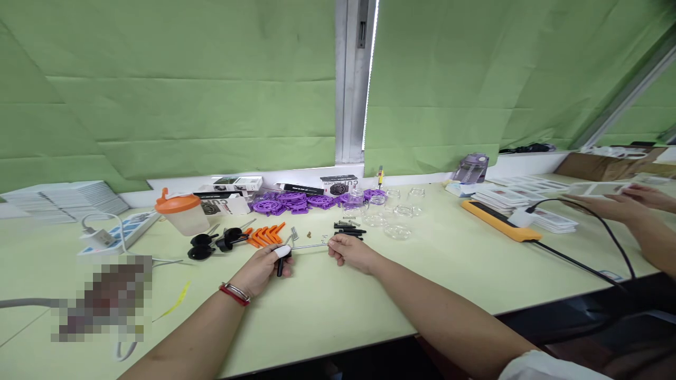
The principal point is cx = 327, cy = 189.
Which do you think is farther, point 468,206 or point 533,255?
point 468,206

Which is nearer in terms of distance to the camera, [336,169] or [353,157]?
[336,169]

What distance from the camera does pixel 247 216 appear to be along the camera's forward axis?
0.578 meters

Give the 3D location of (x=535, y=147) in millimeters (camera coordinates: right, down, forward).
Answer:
(1155, -311, 940)

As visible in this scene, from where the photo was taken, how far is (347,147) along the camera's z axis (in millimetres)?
738

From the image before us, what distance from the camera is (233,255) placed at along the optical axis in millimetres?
409

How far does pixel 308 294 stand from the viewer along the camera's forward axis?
0.292 metres

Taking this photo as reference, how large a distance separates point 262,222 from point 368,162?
513 mm

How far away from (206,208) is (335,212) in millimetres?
426

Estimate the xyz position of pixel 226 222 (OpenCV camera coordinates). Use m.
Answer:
(-0.328, 0.139, 0.542)

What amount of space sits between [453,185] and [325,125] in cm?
64.0

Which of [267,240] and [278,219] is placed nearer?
[267,240]

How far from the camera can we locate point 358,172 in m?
0.724

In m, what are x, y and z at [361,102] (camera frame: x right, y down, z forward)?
(0.127, -0.440, 0.639)

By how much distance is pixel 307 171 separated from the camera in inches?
25.55

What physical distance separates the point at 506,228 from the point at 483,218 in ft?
0.192

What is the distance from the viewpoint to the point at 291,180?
0.673 m

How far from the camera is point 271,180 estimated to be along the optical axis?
0.674 metres

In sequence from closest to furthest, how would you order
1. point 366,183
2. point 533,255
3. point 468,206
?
point 533,255
point 468,206
point 366,183

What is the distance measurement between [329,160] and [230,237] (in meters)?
0.441

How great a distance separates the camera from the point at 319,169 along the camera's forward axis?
643 millimetres

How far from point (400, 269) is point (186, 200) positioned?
1.755 ft

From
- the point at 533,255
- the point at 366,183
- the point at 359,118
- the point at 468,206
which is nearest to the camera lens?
the point at 533,255
